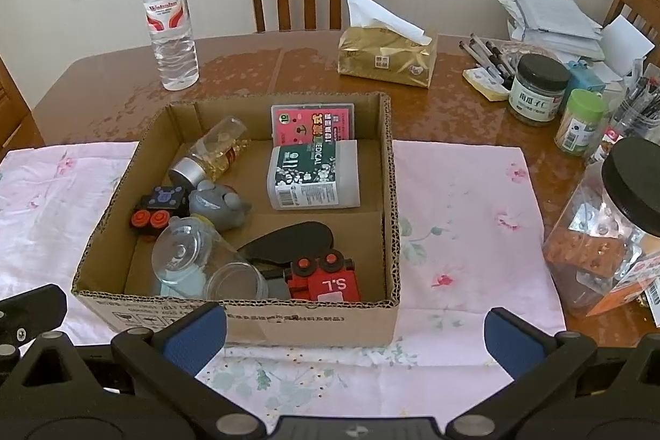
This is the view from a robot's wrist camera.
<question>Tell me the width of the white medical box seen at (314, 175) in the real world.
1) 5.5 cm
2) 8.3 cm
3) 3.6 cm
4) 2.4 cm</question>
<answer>2</answer>
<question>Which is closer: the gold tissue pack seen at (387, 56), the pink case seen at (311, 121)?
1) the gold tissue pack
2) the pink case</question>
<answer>2</answer>
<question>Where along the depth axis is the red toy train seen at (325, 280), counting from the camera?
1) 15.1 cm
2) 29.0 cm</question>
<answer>2</answer>
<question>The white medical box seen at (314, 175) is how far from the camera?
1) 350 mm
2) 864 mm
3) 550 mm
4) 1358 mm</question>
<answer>1</answer>
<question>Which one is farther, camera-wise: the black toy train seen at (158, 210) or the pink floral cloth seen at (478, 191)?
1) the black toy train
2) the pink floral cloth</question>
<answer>2</answer>
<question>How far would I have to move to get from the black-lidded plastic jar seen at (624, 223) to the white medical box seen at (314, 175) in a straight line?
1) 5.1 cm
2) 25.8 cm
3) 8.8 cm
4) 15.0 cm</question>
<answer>2</answer>
